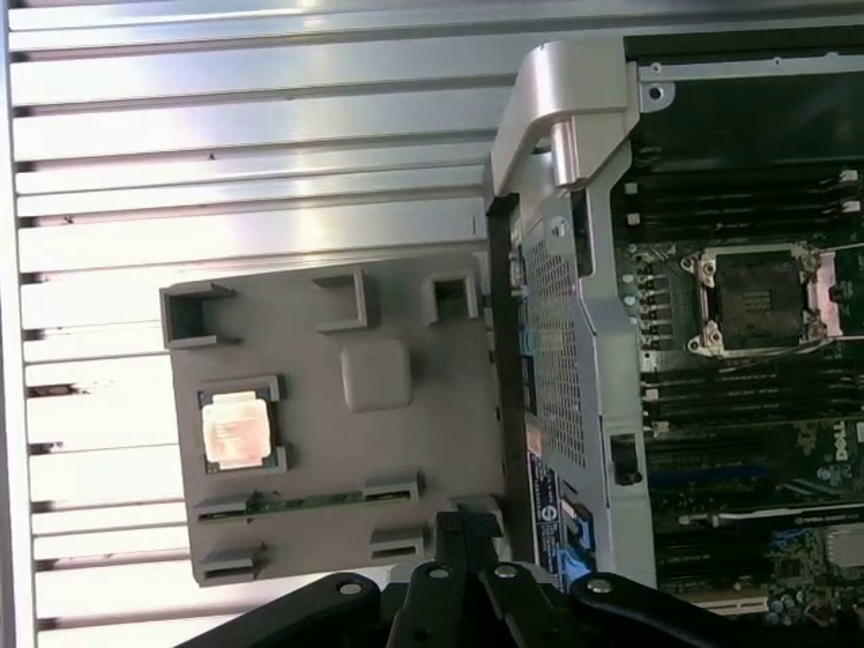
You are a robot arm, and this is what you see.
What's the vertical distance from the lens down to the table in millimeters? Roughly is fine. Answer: about 367 millimetres
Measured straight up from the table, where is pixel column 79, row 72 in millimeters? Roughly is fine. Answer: about 0 millimetres
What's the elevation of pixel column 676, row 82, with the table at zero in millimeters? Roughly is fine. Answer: about 153 millimetres
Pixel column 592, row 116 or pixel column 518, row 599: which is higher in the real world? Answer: pixel column 518, row 599
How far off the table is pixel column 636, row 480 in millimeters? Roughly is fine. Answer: about 157 millimetres
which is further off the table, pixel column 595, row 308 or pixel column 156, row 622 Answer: pixel column 595, row 308
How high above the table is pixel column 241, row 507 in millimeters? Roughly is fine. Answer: about 26 millimetres
